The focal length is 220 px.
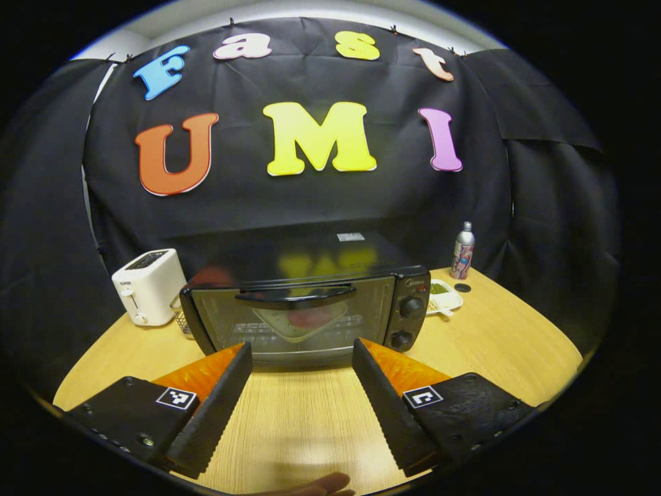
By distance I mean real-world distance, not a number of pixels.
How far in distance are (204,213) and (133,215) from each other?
27.3 cm

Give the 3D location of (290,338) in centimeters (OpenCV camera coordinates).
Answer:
(-5.1, 13.7, 26.7)

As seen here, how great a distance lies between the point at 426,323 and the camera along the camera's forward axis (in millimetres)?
394

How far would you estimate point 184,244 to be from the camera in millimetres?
571

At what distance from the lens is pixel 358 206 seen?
63.6 centimetres

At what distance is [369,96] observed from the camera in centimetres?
55.1

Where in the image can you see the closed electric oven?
[306,310]

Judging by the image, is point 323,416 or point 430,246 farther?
point 430,246

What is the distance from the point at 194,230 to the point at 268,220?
0.763 ft

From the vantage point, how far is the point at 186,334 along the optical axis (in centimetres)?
34.0

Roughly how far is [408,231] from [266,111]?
611 millimetres

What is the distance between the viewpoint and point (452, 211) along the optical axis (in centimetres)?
69.9

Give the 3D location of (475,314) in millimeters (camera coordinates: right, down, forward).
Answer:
(331, 162, 394)

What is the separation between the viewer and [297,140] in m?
0.559

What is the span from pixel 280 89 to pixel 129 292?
2.491ft

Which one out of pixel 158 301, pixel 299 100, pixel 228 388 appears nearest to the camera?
pixel 228 388

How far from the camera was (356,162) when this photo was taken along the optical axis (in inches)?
23.72

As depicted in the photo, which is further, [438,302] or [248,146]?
[248,146]
